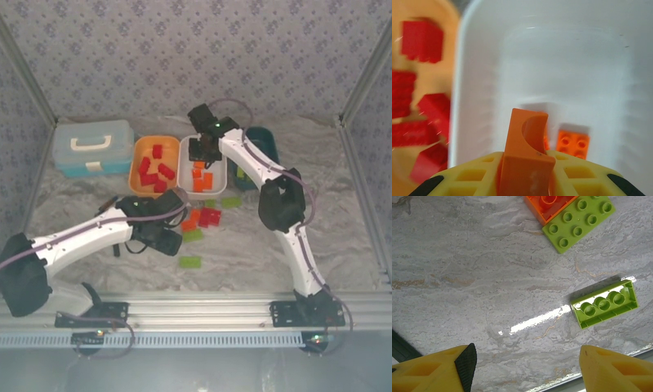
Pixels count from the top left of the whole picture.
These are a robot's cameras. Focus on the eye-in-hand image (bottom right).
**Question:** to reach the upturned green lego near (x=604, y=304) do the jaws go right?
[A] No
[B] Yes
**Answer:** [B] Yes

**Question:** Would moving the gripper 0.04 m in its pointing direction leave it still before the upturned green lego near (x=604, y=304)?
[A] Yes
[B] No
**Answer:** [A] Yes

